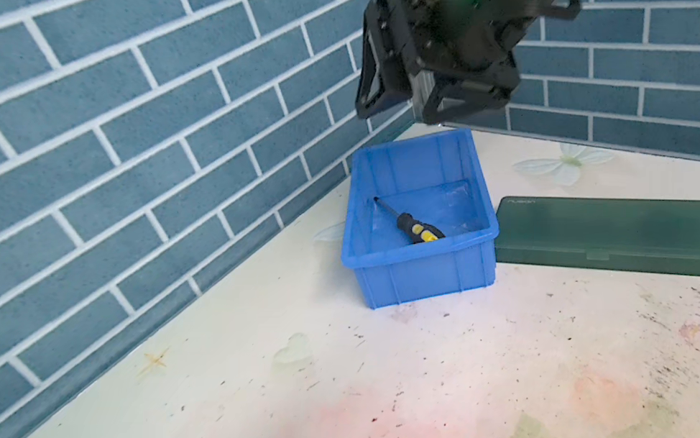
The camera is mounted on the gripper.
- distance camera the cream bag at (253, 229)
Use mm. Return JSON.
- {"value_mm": null}
- Where in the image do you see a flat dark green case, and how far from the camera (in mm)? Return JSON.
- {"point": [611, 235], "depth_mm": 385}
- Estimate the camera's range to the screwdriver at (414, 226). Use mm. Return JSON.
- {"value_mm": 487}
- The bin at (416, 274) is less than 620 millimetres from camera, true? Return JSON.
- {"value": true}
- From the camera's point of view, which is nearer: point (68, 251) or point (341, 40)? Return JSON.
- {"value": "point (68, 251)"}
- Checking: how far is point (108, 76) from my camera right now? Use mm. Return JSON.
- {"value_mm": 483}
